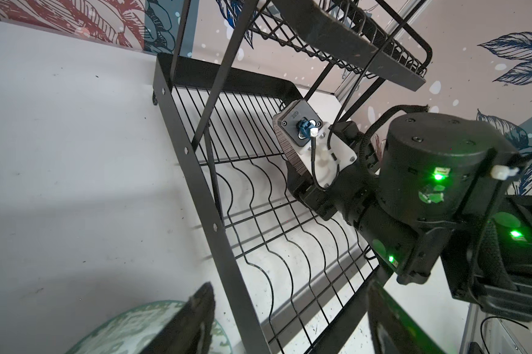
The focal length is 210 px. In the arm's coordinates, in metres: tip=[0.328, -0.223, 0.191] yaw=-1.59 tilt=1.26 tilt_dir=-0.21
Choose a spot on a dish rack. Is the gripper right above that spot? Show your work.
Dish rack: pixel (326, 259)
Spot straight below the gripper: (195, 336)
Gap right in the picture: about 0.167 m
Gap up in the picture: about 0.098 m
Picture right, in the arm's axes = (cos(yaw), sin(yaw)) = (cos(-1.59), sin(-1.59)) = (-0.019, -1.000)
Picture up, in the arm's axes = (-sin(yaw), cos(yaw)) = (1.000, -0.019)
Move = gap right * picture right + gap up * picture up = 0.167 * (-0.019, -1.000) + 0.098 * (1.000, -0.019) = (0.095, -0.169) m
New position = tip + move = (0.328, -0.223) + (0.095, -0.169) = (0.423, -0.392) m
Distance to move = sqrt(0.095^2 + (-0.169)^2) = 0.194 m
Lined up (within 0.02 m)? 0.194 >= 0.02, so no
